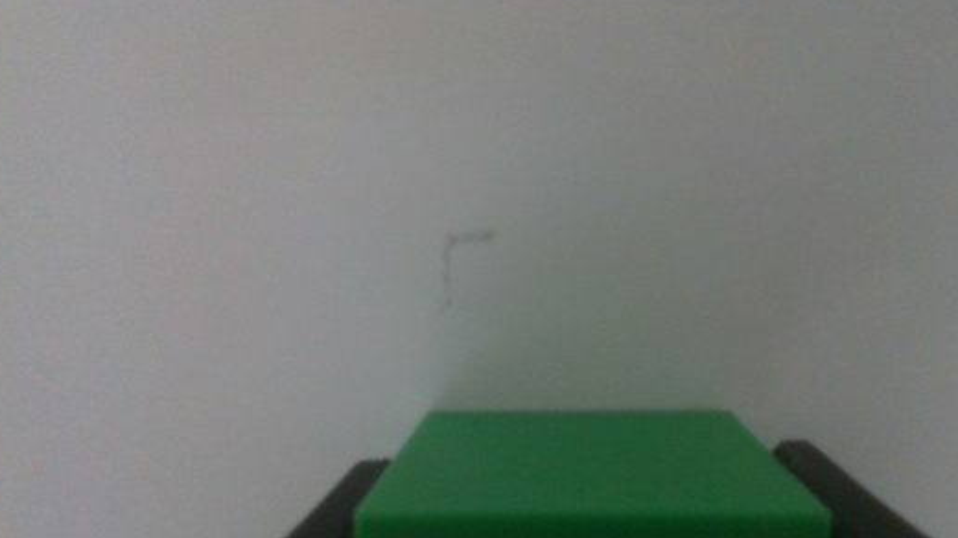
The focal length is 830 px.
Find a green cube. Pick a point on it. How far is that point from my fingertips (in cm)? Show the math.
Where the fingertips would meet: pixel (597, 515), depth: about 11.9 cm
Green cube: pixel (559, 526), depth: about 9.5 cm
Forward = object depth - fingertip depth = 9.5 - 11.9 = -2.4 cm
Right of the fingertips: about -0.5 cm
Down from the fingertips: about -0.5 cm
Distance = sqrt(forward^2 + right^2 + down^2) = sqrt((-2.4)^2 + (-0.5)^2 + (-0.5)^2) = 2.5 cm
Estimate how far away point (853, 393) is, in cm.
13.5
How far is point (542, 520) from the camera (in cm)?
9.5
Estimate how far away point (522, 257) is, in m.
0.133
